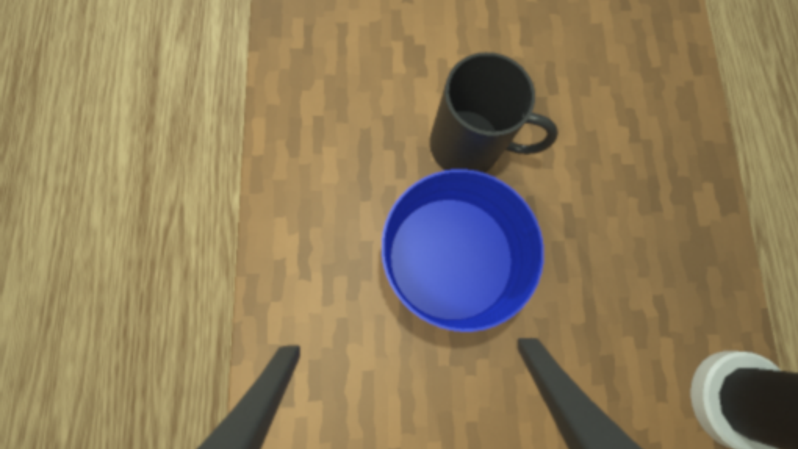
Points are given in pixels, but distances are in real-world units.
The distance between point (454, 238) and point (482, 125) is 5 in.
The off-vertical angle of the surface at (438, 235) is 90°.
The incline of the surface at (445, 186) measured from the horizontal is 82°.
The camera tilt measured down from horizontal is 77°.
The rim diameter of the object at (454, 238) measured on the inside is 5 in.
